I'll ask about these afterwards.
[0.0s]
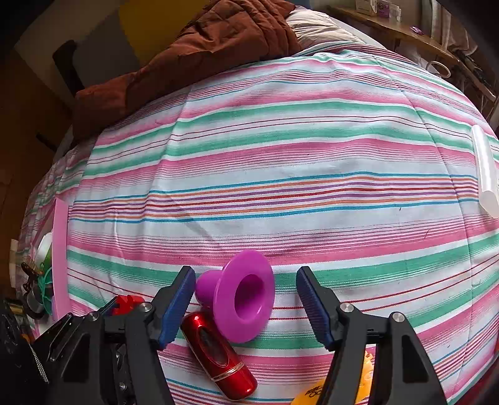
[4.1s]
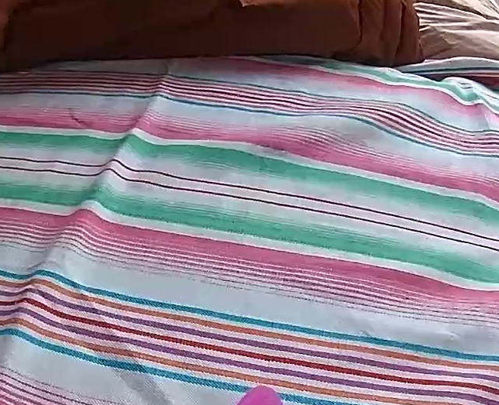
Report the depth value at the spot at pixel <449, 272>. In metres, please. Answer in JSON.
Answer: {"answer_m": 0.217}
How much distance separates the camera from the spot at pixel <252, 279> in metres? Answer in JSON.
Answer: {"answer_m": 0.203}
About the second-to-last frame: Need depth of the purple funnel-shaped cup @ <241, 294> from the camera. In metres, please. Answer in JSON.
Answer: {"answer_m": 0.116}
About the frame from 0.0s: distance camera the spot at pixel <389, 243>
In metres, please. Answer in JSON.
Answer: {"answer_m": 0.118}
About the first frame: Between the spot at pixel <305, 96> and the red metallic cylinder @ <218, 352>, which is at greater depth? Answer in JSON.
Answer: {"answer": "spot at pixel <305, 96>"}
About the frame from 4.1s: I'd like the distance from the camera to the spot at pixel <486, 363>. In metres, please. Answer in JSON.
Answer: {"answer_m": 0.181}
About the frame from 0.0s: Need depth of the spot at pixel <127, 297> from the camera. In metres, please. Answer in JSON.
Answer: {"answer_m": 0.142}
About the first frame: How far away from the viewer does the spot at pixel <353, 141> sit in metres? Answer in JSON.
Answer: {"answer_m": 0.155}
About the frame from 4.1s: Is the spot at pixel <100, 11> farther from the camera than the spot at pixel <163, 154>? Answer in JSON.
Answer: {"answer": true}
